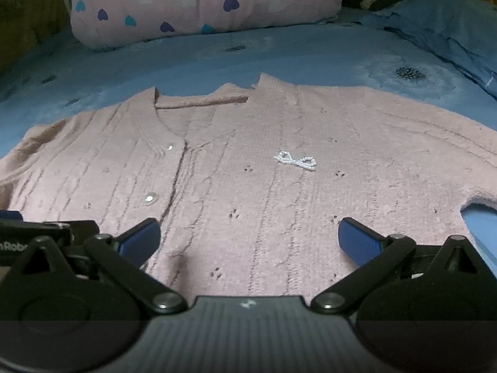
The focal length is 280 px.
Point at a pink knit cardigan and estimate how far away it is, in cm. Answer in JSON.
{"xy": [282, 192], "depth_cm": 19.9}
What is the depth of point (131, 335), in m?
0.042
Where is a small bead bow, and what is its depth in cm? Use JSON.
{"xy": [288, 159], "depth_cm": 22.8}
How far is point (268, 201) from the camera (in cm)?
19.4
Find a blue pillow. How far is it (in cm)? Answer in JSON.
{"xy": [470, 34], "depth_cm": 37.2}
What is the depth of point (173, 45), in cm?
65.0
